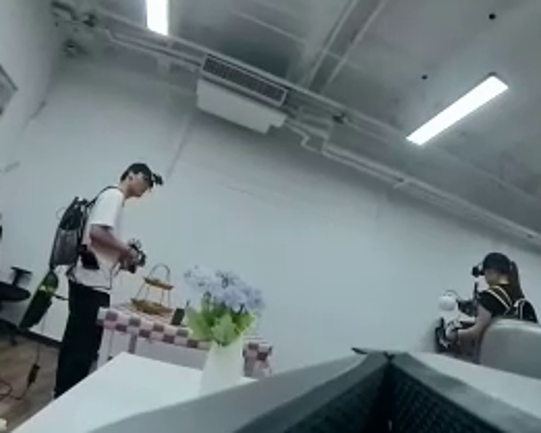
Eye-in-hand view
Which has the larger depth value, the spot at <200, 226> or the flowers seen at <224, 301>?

the spot at <200, 226>

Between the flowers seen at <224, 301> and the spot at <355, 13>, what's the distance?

287 cm

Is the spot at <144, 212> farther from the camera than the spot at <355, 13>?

yep

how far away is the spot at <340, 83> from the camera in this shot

351 cm

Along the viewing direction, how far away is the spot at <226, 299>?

56 cm

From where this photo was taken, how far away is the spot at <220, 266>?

357 cm

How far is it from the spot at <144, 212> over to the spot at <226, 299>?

324 cm

